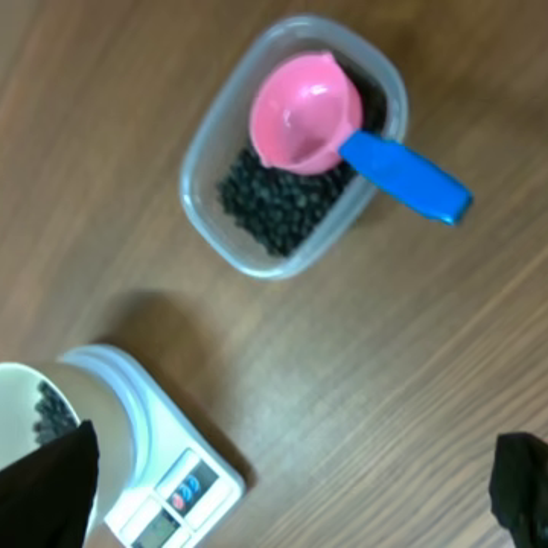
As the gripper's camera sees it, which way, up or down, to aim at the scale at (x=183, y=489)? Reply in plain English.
Down, as the camera sees it.
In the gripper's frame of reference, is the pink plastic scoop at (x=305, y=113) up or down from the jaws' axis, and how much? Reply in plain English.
The gripper should go 3.1 cm up.
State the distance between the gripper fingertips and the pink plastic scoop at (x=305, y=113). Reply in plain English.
It measures 27.4 cm.
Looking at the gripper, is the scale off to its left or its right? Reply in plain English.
Left, no doubt.
